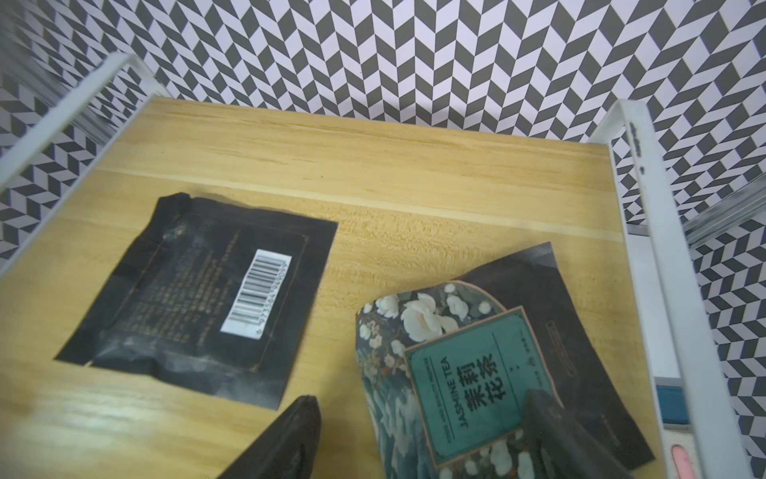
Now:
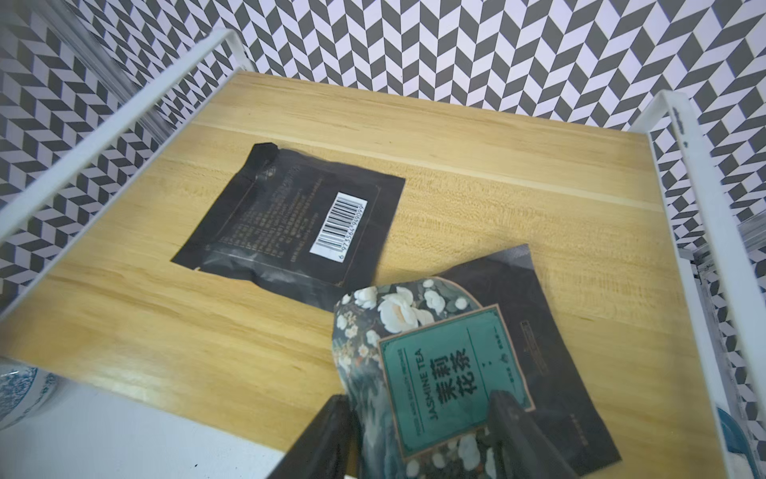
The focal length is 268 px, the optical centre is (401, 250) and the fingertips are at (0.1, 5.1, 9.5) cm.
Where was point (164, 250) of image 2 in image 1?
[56, 337]
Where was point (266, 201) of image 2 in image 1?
[171, 271]
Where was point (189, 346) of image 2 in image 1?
[80, 460]
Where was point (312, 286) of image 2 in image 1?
[223, 374]
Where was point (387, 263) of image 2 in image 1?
[313, 332]
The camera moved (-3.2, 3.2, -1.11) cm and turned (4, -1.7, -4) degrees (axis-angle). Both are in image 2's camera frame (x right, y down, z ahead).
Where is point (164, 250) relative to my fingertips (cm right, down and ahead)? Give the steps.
Match in image 1: (56, 337)
Lens distortion: small
Corrected for the turn = (56, 337) rotated by (-4, 1.7, 4) degrees = (64, 331)
Disparity in x = 64 − 164 = -100 px
Pixels from centre = 64 − 401 = -337 px
Depth = (focal length × move right − pixels from centre × move ahead) / disparity = (268 × (-3.2) − (-337) × (-1.11)) / (-100) = (-857.6 − 374.07) / (-100) = -1231.67 / (-100) = 12.3 cm
Right of the camera = (x − centre x) × depth / focal length = (164 − 401) × 12.3 / 268 = -10.9 cm
Down from the camera = (y − centre y) × depth / focal length = (250 − 250) × 12.3 / 268 = 0.0 cm
Offset = (right, down, depth) − fingertips = (-10.9, 0.0, 12.3) − (0.1, 5.1, 9.5) = (-11.0, -5.1, 2.8) cm
Between the fingers? no
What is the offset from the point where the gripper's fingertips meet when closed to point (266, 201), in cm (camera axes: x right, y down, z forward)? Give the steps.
Match in image 1: (171, 271)
Lens distortion: small
Corrected for the turn = (171, 271) rotated by (-4, 1.7, 4) degrees = (182, 274)
Disparity in x = 182 − 266 = -84 px
Pixels from centre = 182 − 401 = -219 px
Depth = (focal length × move right − pixels from centre × move ahead) / disparity = (268 × (-3.2) − (-219) × (-1.11)) / (-84) = (-857.6 − 243.09) / (-84) = -1100.69 / (-84) = 13.1 cm
Right of the camera ≈ -6.7 cm
Down from the camera ≈ -2.2 cm
Offset = (right, down, depth) − fingertips = (-6.7, -2.2, 13.1) − (0.1, 5.1, 9.5) = (-6.8, -7.3, 3.6) cm
Between the fingers? no
